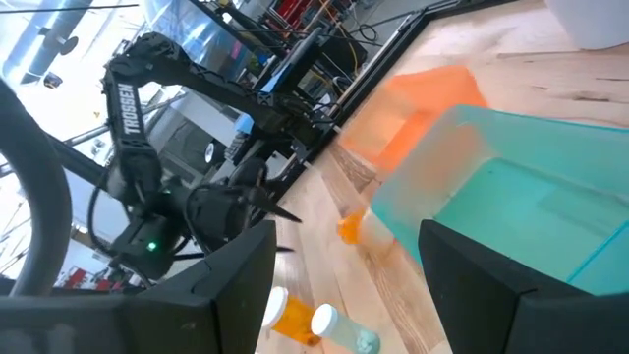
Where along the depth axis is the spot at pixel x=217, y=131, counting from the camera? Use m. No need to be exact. I'd say 3.41 m.
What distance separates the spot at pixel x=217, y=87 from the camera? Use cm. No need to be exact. About 62 cm from the camera.
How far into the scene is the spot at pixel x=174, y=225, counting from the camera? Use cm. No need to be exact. Roughly 42 cm from the viewpoint.
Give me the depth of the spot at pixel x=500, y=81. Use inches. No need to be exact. That's 15 in.
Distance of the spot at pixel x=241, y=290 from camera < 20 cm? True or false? true
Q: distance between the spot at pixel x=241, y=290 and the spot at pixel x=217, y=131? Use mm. Straight line: 3547 mm.
